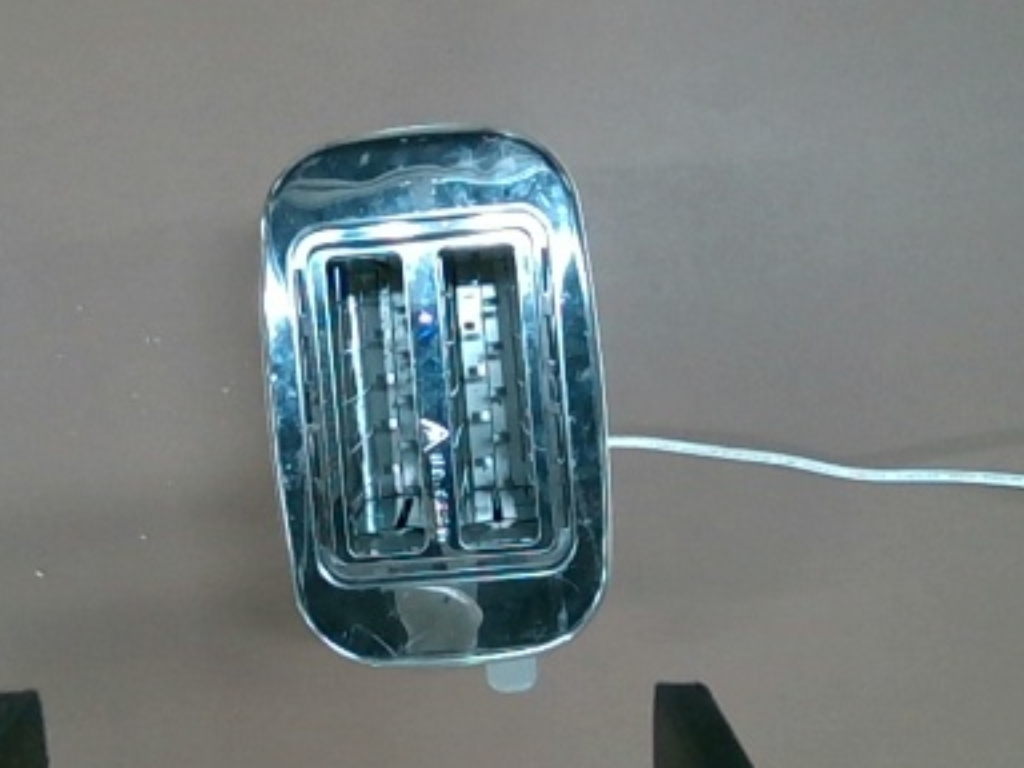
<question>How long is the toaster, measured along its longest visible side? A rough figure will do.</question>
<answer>about 25 cm</answer>
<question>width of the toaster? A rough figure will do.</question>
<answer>about 15 cm</answer>
